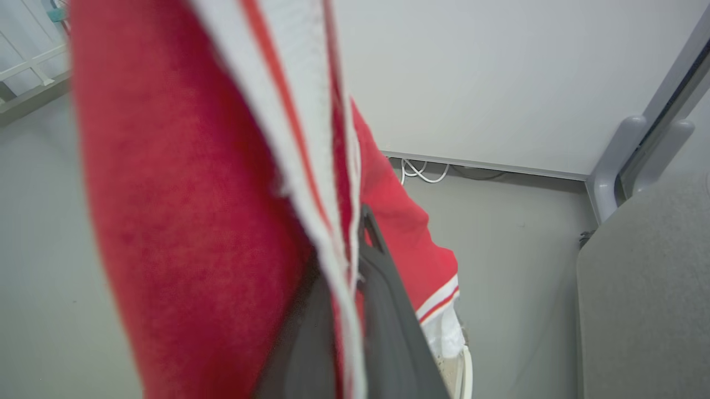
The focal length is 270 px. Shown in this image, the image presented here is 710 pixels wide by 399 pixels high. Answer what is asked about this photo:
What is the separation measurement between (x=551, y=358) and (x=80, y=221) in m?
1.344

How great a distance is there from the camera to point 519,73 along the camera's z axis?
0.522 meters

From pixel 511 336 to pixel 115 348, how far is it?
2.727 feet

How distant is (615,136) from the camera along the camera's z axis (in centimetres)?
53.6

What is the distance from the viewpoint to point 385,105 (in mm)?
675

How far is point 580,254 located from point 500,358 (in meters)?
0.228

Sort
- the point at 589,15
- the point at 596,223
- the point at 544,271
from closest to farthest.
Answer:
the point at 589,15, the point at 544,271, the point at 596,223

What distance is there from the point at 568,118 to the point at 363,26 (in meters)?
0.467

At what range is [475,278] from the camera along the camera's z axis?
0.576 metres

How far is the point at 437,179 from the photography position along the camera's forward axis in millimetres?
784

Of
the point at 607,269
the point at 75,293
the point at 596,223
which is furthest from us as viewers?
the point at 75,293

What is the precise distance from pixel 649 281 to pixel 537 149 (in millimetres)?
415

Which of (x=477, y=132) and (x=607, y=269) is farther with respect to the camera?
(x=477, y=132)

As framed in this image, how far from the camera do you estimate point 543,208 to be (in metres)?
0.669

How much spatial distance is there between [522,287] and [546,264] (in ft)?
0.274

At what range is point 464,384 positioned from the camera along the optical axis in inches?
12.34

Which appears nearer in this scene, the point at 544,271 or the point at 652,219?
the point at 652,219

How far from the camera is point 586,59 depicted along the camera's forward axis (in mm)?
463

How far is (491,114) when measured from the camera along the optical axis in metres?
0.599

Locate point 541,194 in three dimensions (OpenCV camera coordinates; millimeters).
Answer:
(492, -6, 700)

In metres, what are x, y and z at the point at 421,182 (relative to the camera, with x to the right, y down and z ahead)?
(0.198, -0.043, 0.786)

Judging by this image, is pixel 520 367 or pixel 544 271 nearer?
pixel 520 367

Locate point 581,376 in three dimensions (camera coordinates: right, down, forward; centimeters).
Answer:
(31.0, 24.4, 34.9)
